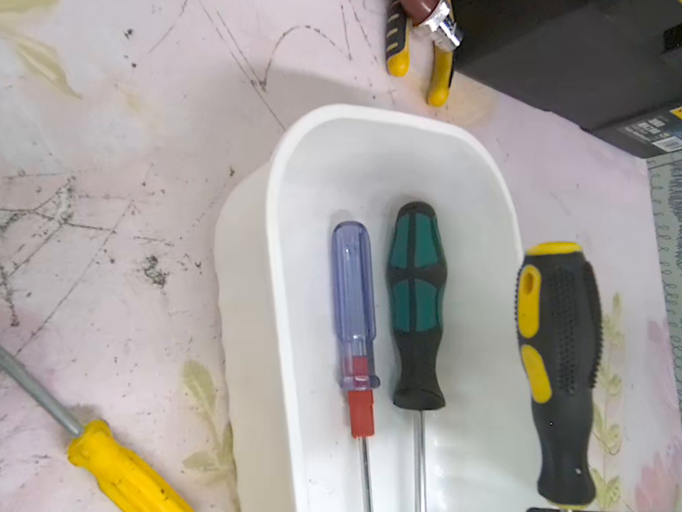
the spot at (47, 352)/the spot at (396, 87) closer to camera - The spot at (47, 352).
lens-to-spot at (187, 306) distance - 22.8 cm.
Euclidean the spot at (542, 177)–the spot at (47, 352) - 40.5 cm.
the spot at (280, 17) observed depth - 29.2 cm.
